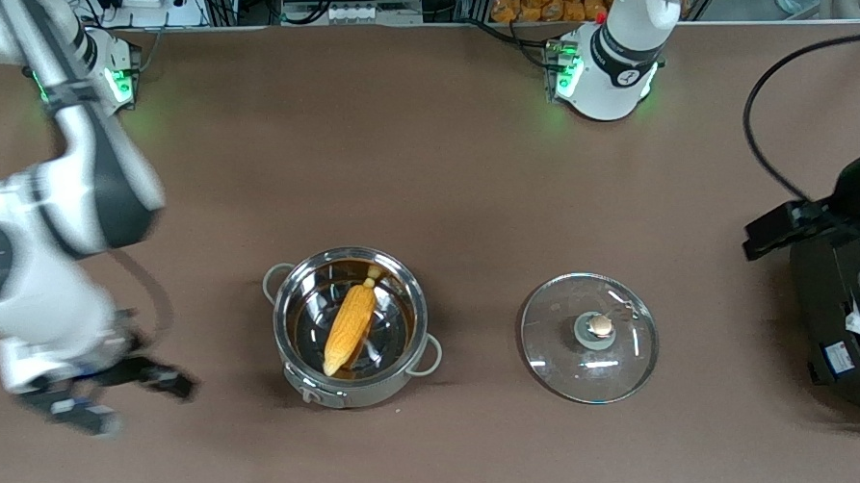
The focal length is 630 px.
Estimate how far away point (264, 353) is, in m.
1.112
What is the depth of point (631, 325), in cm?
110.9
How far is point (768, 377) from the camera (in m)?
1.075
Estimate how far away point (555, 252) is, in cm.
116.2
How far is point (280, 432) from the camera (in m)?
1.062
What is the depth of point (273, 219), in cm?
119.8
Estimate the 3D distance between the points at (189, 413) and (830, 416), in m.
1.067
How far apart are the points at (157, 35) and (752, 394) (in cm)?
133.3
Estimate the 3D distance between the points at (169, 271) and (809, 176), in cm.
122.3
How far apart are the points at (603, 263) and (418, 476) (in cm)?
51.6
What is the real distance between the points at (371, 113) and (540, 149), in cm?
34.0
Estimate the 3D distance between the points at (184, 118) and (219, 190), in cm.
18.7
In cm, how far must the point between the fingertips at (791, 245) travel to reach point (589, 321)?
40.6
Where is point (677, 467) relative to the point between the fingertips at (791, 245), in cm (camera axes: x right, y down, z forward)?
7.4, 31.7, 36.3
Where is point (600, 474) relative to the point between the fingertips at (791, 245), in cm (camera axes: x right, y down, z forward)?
-5.3, 32.8, 35.7
